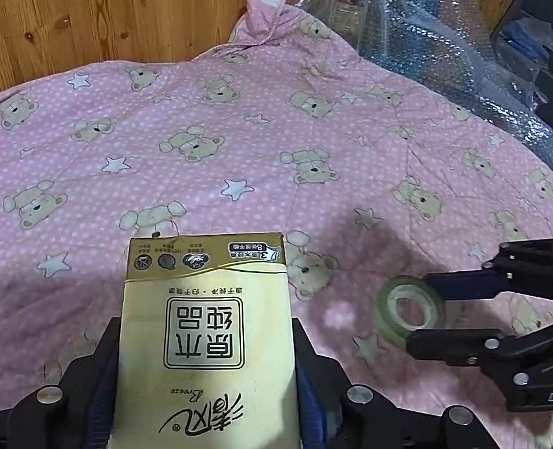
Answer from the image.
Question: Kindly provide the distance between the wooden panel wall at 29,9 and the pink bear-print quilt at 204,143.
Answer: 298 mm

Question: Please give distance of the yellow tissue pack at 204,345 from the surface at 153,36.
Answer: 511 mm

Question: please estimate depth for the tape roll at 405,314
Answer: 200 mm

Question: depth of the yellow tissue pack at 204,345
Answer: 95 mm

Question: Range to the wooden panel wall at 29,9?
Answer: 309 mm

Question: Report the depth value at the surface at 85,25.
Answer: 380 mm

Question: What is the distance between the camera and the pink bear-print quilt at 204,143?
Answer: 380 mm

